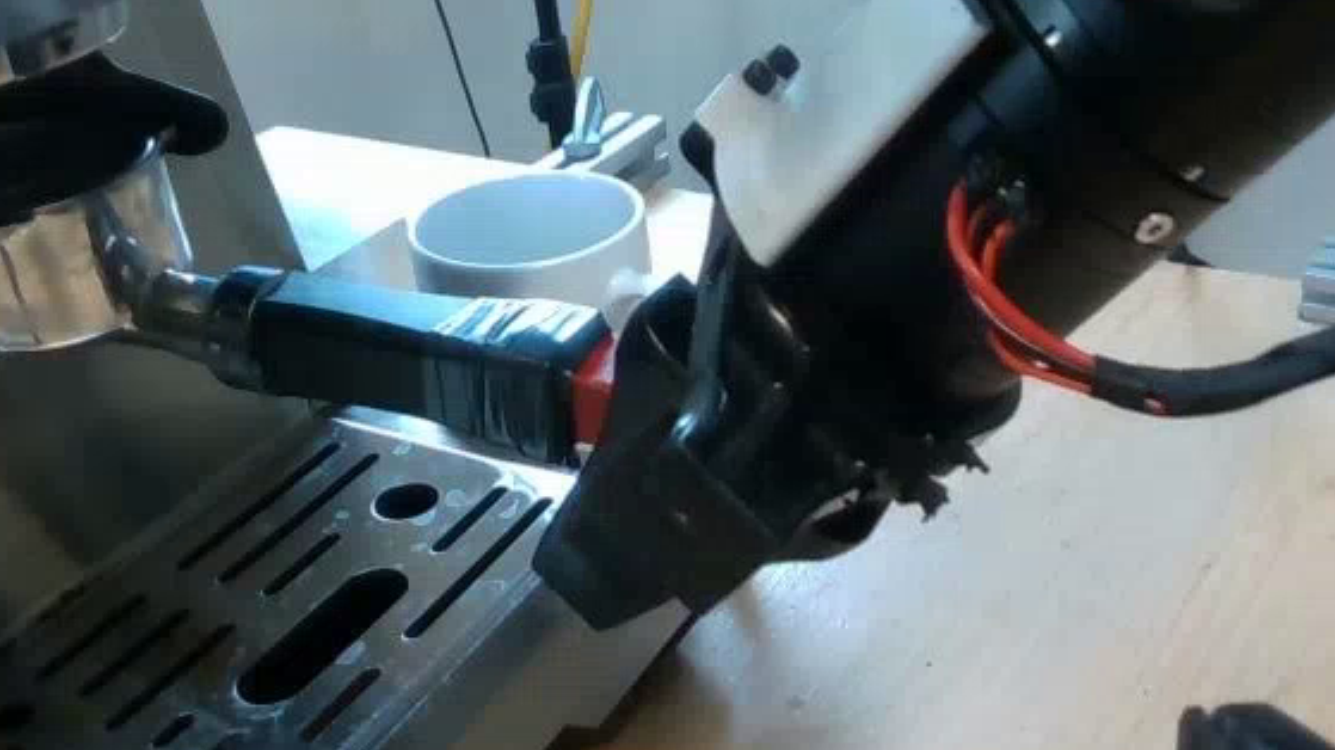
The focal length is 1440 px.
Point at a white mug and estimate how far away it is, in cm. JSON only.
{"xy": [528, 237], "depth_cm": 52.7}
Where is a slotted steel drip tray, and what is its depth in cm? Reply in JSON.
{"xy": [218, 619], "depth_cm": 38.2}
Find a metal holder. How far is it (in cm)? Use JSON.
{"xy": [63, 261], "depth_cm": 29.1}
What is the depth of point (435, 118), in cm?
141.8
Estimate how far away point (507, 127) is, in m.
1.387
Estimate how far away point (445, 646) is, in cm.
36.4
